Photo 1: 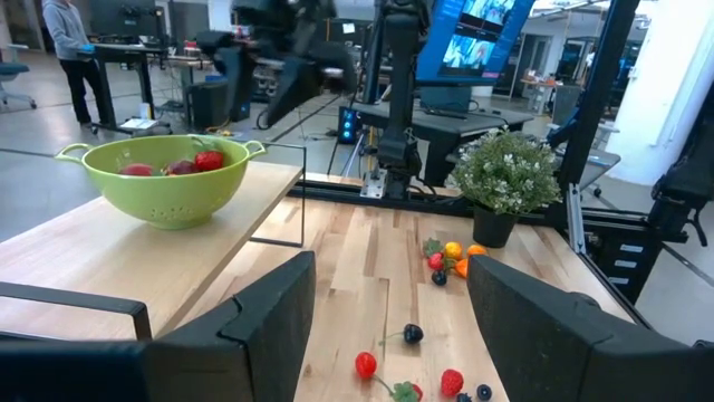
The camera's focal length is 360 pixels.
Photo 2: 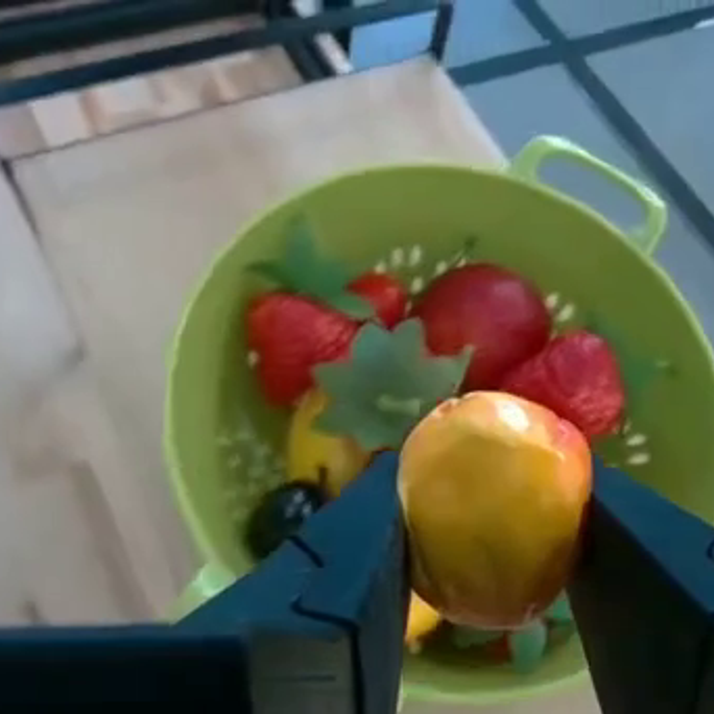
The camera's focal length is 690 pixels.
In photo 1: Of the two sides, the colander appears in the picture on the left.
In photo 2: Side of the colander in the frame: right.
